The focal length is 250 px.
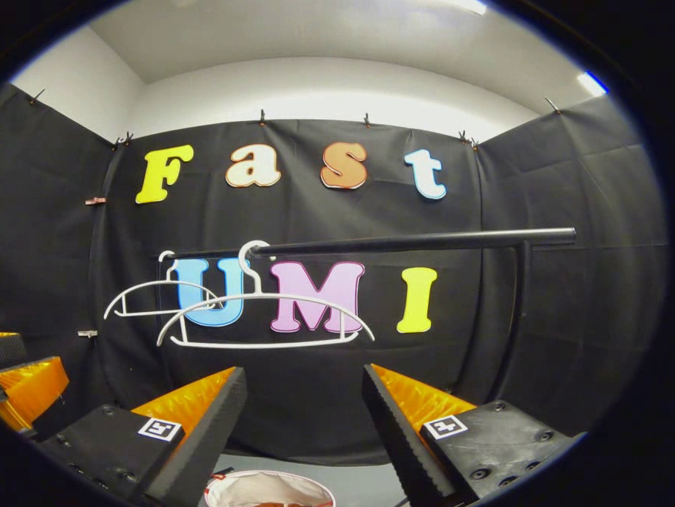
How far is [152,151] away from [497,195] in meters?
1.721

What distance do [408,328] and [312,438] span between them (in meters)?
0.735

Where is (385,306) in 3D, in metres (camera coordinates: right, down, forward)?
(0.192, 0.229, 0.924)

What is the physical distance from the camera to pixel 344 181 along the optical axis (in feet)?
3.297

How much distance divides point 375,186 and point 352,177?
0.367 ft

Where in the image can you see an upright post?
(519, 314)

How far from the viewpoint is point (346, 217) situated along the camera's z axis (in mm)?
980

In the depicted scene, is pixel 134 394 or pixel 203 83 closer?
pixel 134 394

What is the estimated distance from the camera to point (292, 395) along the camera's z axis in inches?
32.89

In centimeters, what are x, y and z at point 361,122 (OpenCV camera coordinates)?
(15.1, -78.2, 112.8)

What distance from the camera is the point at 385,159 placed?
106.3 cm

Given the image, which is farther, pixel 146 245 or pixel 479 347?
pixel 479 347

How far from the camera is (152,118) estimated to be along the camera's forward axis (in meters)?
0.868

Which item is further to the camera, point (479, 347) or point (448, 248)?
point (479, 347)

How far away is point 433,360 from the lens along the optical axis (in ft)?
3.062

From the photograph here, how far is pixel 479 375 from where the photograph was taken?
0.897m

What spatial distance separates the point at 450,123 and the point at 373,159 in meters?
0.845

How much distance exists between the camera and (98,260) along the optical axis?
2.171 ft
